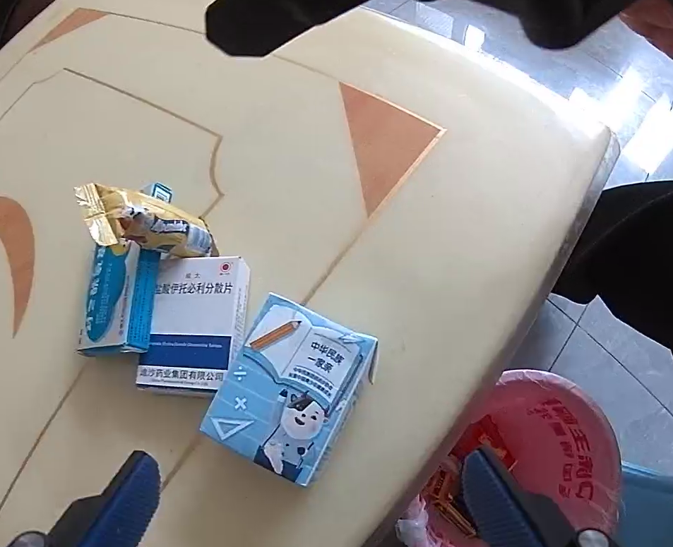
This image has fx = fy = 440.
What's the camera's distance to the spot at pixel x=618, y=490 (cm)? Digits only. 36.5
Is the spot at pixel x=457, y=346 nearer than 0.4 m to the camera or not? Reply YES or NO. YES
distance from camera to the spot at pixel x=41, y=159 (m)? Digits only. 0.347
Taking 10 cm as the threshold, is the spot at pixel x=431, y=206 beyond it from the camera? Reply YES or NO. YES
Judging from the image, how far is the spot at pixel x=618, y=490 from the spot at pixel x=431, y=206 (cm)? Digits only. 38.2
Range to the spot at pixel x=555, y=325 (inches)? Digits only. 28.3
